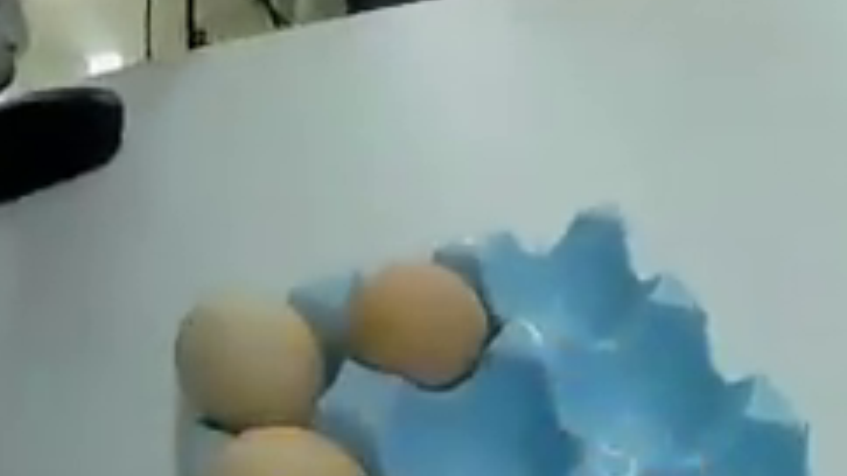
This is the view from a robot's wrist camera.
the egg width across: 3.8 cm
